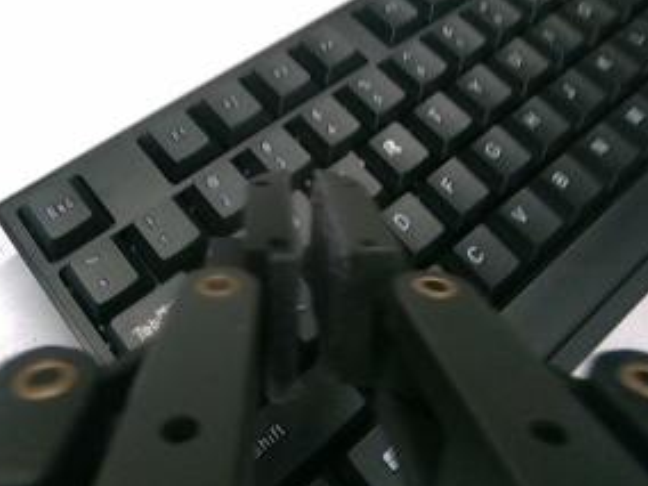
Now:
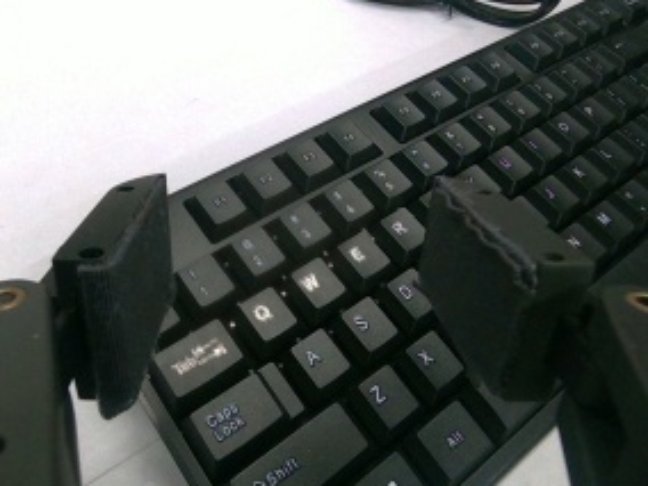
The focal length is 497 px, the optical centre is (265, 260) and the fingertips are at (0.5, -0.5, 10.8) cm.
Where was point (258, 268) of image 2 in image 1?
[226, 208]
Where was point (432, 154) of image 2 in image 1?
[427, 56]
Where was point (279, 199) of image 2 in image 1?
[248, 126]
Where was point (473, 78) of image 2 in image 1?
out of view
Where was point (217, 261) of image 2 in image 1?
[180, 205]
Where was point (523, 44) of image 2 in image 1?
out of view
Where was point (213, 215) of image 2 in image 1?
[171, 152]
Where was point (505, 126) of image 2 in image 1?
[514, 16]
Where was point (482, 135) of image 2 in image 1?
[486, 29]
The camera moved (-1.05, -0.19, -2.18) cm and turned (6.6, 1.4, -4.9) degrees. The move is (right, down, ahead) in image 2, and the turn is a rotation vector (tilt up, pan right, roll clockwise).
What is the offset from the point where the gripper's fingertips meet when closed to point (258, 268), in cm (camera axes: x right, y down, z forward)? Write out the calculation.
Match in image 1: (226, 208)
Lens distortion: small
Corrected for the turn = (226, 208) rotated by (-6.6, -1.4, 4.9) degrees = (216, 262)
Shift in x = 216 − 258 = -42 px
Pixels from centre = 216 − 265 = -49 px
Depth = (focal length × move right − pixels from centre × move ahead) / shift = (497 × (-1.05) − (-49) × (-2.18)) / (-42) = (-521.85 − 106.82) / (-42) = -628.67 / (-42) = 15.0 cm
Right of the camera = (x − centre x) × depth / focal length = (258 − 265) × 15.0 / 497 = -0.2 cm
Down from the camera = (y − centre y) × depth / focal length = (268 − 260) × 15.0 / 497 = 0.2 cm
From the fingertips = (right, down, depth) − fingertips = (-0.2, 0.2, 15.0) − (0.5, -0.5, 10.8) = (-0.7, 0.7, 4.2) cm
Between the fingers? no
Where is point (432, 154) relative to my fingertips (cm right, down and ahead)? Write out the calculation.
Match in image 1: (427, 56)
Lens distortion: small
Corrected for the turn = (427, 56) rotated by (-6.6, -1.4, 4.9) degrees = (422, 135)
Shift in y = 135 − 154 = -19 px
Pixels from centre = 135 − 260 = -125 px
Depth = (focal length × move down − pixels from centre × move ahead) / shift = (497 × (-0.19) − (-125) × (-2.18)) / (-19) = (-94.43 − 272.5) / (-19) = -366.93 / (-19) = 19.3 cm
Right of the camera = (x − centre x) × depth / focal length = (432 − 265) × 19.3 / 497 = 6.5 cm
Down from the camera = (y − centre y) × depth / focal length = (154 − 260) × 19.3 / 497 = -4.1 cm
From the fingertips = (right, down, depth) − fingertips = (6.5, -4.1, 19.3) − (0.5, -0.5, 10.8) = (6.0, -3.6, 8.5) cm
Between the fingers? no
